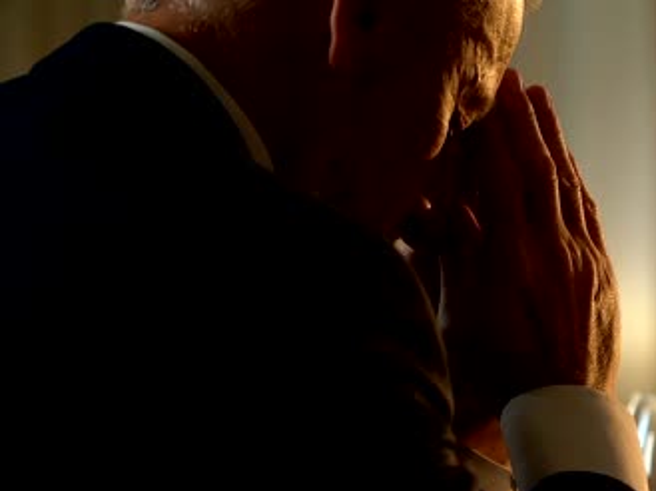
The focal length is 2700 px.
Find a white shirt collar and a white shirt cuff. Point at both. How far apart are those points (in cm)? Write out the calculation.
White shirt collar: at (216, 90), depth ≈ 132.6 cm
White shirt cuff: at (571, 438), depth ≈ 143.7 cm
Gap across the image ≈ 25.2 cm
Depth gap = 143.7 - 132.6 = 11.1 cm
Straight-line distance = √(gap across the image² + depth gap²) = √(25.2² + 11.1²) = 27.5 cm
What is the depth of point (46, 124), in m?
1.305
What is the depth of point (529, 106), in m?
1.649
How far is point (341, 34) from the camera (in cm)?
135.2
